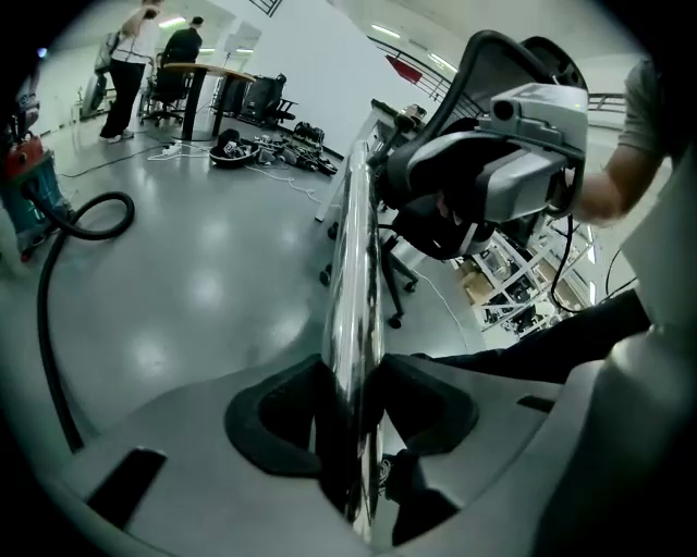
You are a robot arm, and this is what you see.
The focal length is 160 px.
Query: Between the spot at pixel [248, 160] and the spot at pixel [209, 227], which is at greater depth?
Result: The spot at pixel [248, 160] is further.
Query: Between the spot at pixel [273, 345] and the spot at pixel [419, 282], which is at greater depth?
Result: The spot at pixel [419, 282] is further.
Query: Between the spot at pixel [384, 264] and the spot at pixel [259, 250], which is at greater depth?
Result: The spot at pixel [384, 264] is further.
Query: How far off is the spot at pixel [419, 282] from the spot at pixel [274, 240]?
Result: The distance is about 1091 mm.
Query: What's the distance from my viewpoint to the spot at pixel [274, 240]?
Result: The camera is 764 mm from the spot at pixel [274, 240].
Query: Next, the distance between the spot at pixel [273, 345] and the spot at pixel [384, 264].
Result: 643 mm
